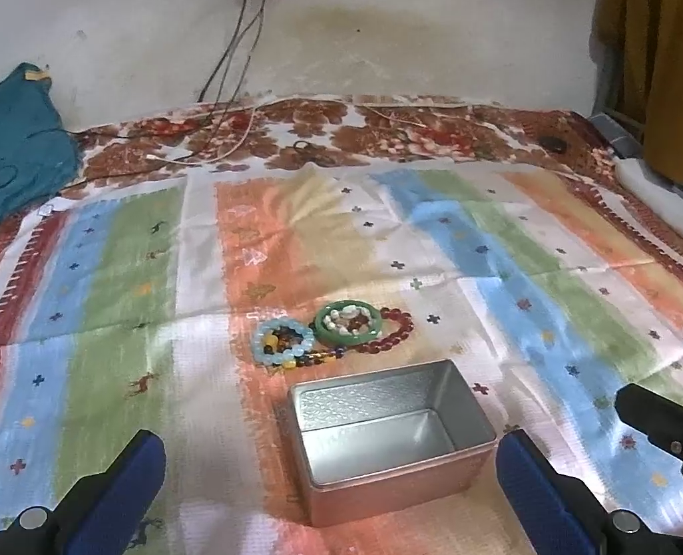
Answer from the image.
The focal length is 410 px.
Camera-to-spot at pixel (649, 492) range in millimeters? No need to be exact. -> 273 mm
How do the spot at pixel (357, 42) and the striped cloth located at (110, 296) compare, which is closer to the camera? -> The striped cloth located at (110, 296)
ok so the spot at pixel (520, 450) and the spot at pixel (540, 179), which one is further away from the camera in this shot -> The spot at pixel (540, 179)
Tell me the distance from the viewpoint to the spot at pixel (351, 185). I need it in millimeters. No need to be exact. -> 750 mm
